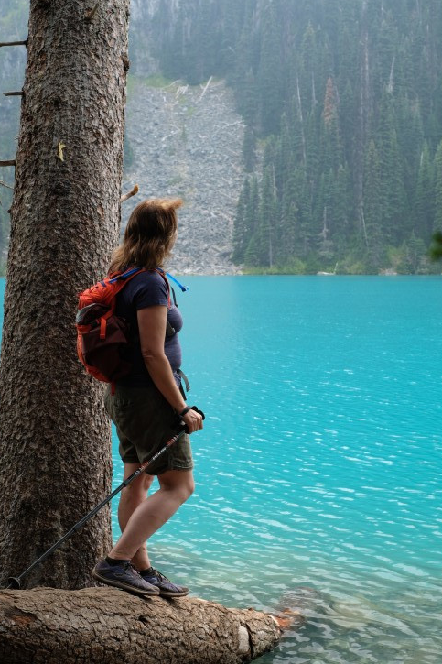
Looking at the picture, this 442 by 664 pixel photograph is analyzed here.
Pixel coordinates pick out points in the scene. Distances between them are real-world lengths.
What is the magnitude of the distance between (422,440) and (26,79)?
12017 mm

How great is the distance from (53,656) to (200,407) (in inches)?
588

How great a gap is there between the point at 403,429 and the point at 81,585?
489 inches

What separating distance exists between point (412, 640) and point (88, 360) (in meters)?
3.68

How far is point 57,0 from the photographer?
4.56 m

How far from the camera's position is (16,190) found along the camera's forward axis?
4.71m

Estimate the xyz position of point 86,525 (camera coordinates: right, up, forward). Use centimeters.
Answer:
(-77, -111, 459)

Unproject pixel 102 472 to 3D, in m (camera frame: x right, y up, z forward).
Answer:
(-0.68, -0.81, 4.64)

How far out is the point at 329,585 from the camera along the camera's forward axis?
755cm

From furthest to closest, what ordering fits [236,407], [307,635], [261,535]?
[236,407], [261,535], [307,635]

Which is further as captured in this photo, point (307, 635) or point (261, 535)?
point (261, 535)

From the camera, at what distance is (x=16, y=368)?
4.51m

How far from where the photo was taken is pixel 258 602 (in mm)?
6941

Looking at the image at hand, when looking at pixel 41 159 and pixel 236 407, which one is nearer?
pixel 41 159

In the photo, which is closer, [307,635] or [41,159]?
[41,159]

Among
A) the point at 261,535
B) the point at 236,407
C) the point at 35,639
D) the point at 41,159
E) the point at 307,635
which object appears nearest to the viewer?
the point at 35,639

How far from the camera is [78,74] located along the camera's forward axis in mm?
4534

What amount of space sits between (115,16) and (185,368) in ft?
66.5

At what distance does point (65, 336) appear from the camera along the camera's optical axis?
4505 mm

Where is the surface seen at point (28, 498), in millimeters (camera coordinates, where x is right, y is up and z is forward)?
(-1069, -926, 4448)

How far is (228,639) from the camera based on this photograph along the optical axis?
15.6 ft

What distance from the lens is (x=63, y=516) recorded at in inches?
177

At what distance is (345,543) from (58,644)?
19.5 feet
